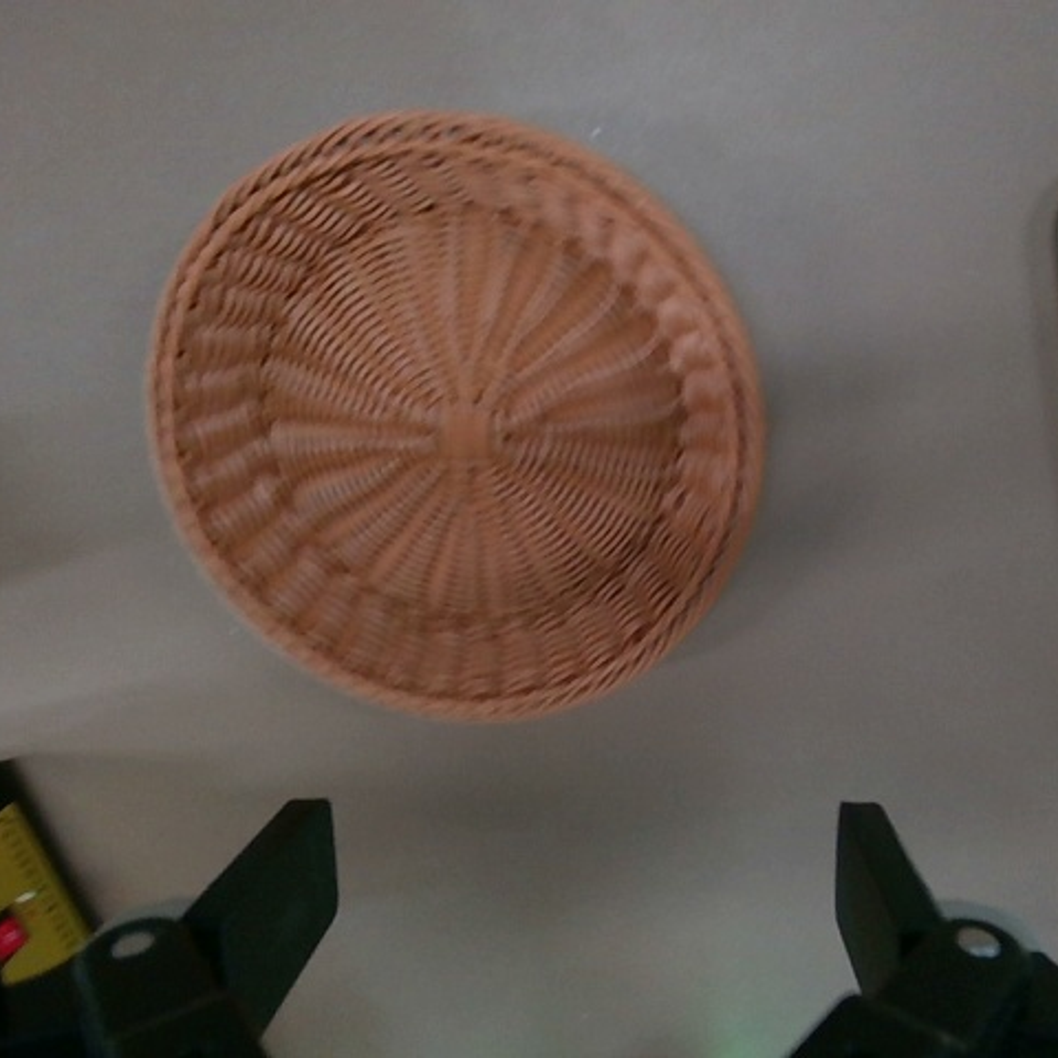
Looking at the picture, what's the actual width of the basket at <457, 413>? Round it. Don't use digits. twenty-nine centimetres
